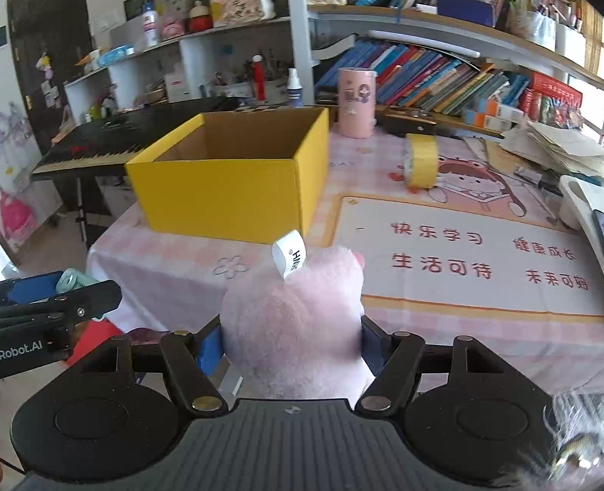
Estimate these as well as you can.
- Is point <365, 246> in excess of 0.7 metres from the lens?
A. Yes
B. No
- B. No
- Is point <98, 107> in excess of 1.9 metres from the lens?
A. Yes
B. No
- B. No
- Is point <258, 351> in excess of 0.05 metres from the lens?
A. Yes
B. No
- A. Yes
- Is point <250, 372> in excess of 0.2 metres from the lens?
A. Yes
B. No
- B. No
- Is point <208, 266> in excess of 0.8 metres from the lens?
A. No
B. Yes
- A. No
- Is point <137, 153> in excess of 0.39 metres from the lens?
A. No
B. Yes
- B. Yes
